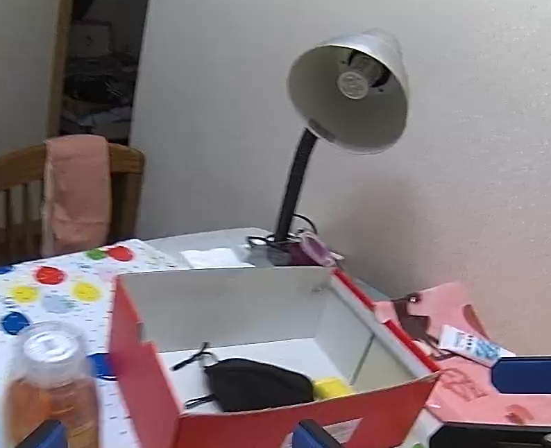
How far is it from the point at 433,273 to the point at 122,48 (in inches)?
156.42

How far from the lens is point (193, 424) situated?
0.352 metres

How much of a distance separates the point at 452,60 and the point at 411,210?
26.3 centimetres

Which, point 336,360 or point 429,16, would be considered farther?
point 429,16

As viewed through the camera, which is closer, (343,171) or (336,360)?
(336,360)

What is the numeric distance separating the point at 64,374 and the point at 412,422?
378 mm

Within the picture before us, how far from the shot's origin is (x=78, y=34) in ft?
14.329

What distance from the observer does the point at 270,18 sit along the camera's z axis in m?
0.979

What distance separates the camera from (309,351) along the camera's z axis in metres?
0.649

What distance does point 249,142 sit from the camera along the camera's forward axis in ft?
3.499

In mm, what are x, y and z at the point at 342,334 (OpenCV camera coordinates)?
(83, 132, 622)

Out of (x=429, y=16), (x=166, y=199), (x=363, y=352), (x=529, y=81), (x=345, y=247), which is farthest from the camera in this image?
(x=166, y=199)

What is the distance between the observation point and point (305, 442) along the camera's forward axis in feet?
0.391

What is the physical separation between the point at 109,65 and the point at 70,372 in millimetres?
3861

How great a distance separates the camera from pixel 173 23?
114.0cm

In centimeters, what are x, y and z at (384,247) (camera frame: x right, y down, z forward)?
(19.5, 3.8, 91.4)

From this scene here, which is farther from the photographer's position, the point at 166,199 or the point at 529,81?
the point at 166,199

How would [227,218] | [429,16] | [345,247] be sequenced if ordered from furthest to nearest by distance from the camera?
[227,218] > [345,247] > [429,16]

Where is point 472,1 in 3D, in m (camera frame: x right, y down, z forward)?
(0.322, -0.359, 0.735)

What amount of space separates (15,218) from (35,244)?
0.090m

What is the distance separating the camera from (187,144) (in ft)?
3.871

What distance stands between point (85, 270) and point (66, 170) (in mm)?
518

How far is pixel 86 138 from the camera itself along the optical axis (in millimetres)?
1162
